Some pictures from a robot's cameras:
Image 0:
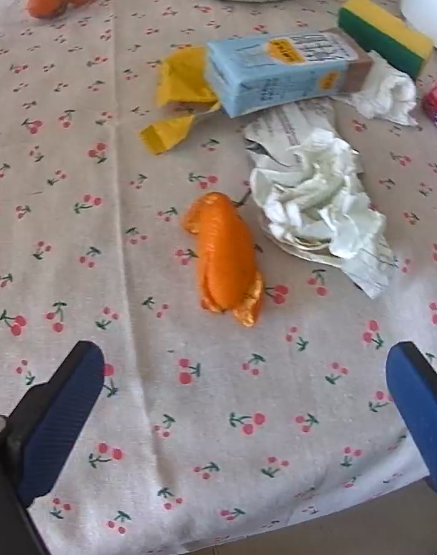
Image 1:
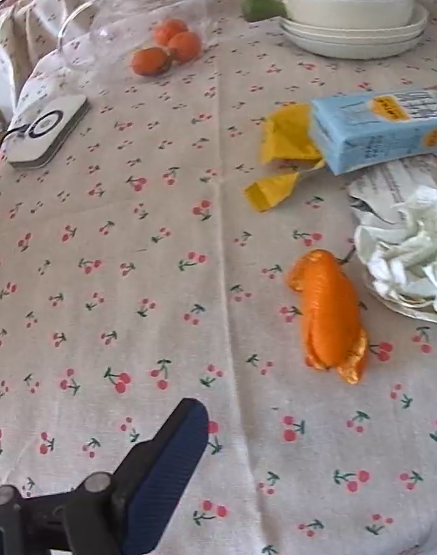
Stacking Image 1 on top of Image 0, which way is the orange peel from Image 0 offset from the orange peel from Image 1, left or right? left
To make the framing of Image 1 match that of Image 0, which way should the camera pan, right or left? right
